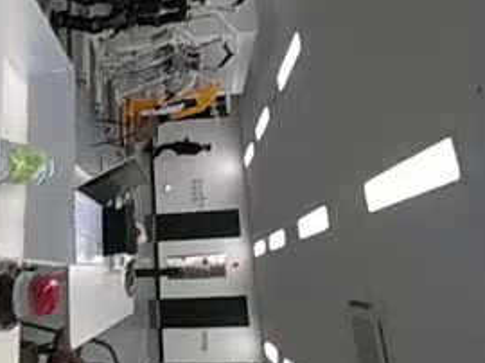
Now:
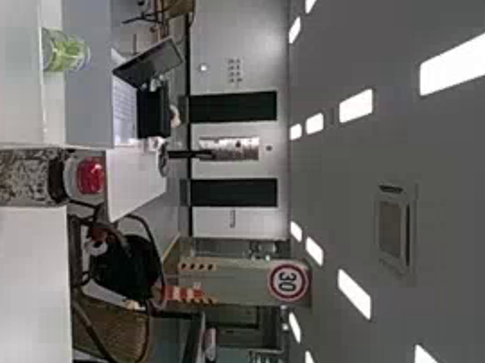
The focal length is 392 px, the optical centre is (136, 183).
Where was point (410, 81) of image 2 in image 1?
[358, 198]
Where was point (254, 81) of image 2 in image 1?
[216, 200]
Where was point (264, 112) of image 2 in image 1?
[228, 229]
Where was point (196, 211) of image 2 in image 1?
[166, 333]
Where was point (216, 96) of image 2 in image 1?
[180, 214]
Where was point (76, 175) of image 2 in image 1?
[28, 291]
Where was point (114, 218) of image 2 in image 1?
[76, 343]
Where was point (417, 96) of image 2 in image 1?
[367, 212]
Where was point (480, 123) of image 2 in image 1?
[427, 237]
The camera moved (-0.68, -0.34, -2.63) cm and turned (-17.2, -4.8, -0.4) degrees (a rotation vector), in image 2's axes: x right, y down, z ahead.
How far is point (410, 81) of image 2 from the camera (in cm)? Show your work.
Same point in image 1: (358, 198)
Lens distortion: small
Corrected for the turn = (358, 198) rotated by (17.2, 4.8, 0.4) degrees = (413, 77)
Disparity in y = 77 - 81 = -4 px, too small to triangulate
Depth ≈ 333.2 cm
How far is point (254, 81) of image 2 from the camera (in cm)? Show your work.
Same point in image 1: (216, 200)
Lens distortion: small
Corrected for the turn = (216, 200) rotated by (17.2, 4.8, 0.4) degrees = (255, 80)
Disparity in x = 255 - 254 = 1 px, too small to triangulate
Depth ≈ 656.6 cm
